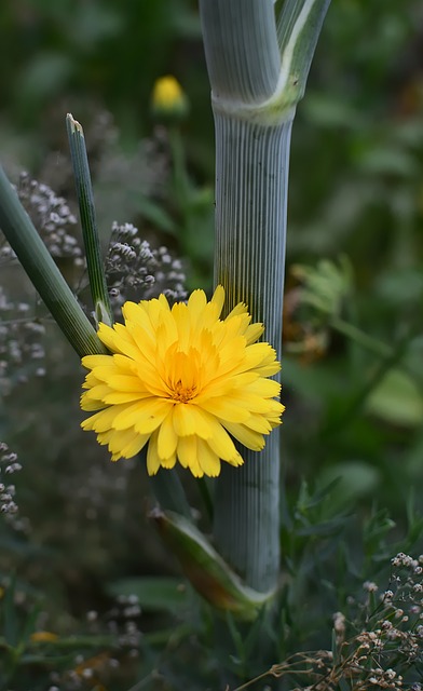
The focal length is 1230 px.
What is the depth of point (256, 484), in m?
0.351
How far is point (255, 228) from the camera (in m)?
0.321
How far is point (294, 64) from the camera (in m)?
0.316
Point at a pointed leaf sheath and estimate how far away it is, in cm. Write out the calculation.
Location: (207, 568)
Opposite edges: (153, 511), (255, 618)
Size in pixels = √((255 - 153)² + (618 - 511)²) = 148 px
True size ≈ 4.3 cm
Depth = focal length × true size / size in pixels = 1230 × 4.3 / 148 = 35.7 cm
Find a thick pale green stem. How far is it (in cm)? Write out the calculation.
Location: (263, 299)
Opposite edges: (250, 584), (254, 124)
Size in pixels = √((254 - 250)² + (584 - 124)²) = 460 px
True size ≈ 12.2 cm
Depth = focal length × true size / size in pixels = 1230 × 12.2 / 460 = 32.6 cm
